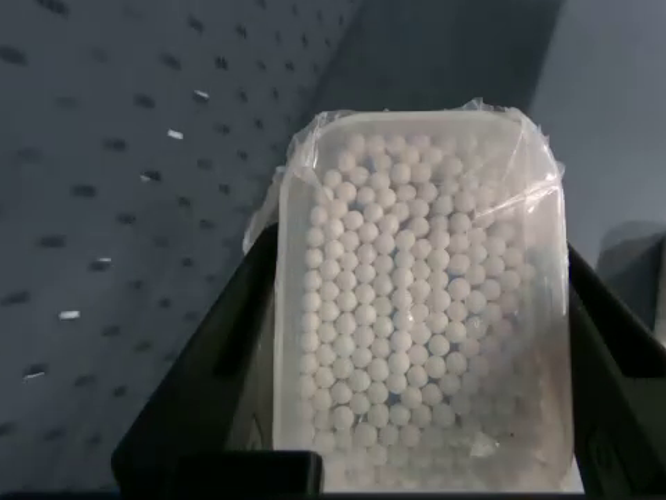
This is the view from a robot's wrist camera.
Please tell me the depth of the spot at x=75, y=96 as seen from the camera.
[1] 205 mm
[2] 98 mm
1
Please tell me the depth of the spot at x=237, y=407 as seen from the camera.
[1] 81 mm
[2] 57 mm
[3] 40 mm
1
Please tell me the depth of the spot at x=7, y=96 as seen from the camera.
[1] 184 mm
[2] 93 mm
1
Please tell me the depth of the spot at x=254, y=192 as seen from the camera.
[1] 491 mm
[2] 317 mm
2
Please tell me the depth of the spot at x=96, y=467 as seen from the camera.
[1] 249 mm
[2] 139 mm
1
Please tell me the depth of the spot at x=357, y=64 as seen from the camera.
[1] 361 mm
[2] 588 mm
1
